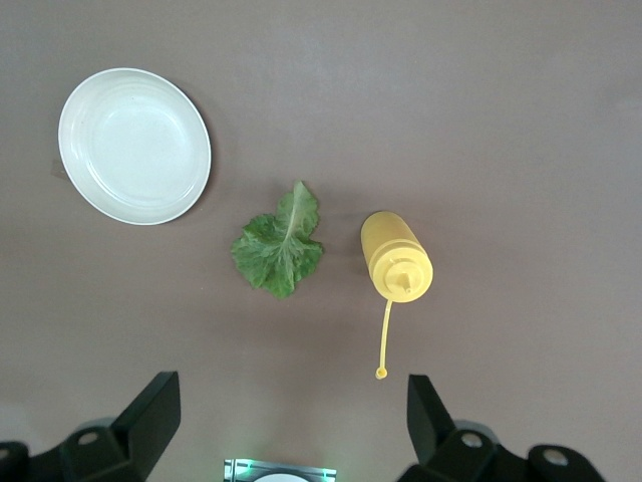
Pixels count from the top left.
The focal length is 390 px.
Picture this frame reflected across its vertical center line. On which side of the leaf, right or left, does the mustard bottle at [399, 266] land?

Left

Which horizontal direction in the camera image points from the leaf toward the mustard bottle at [399, 266]: right or left?

Right

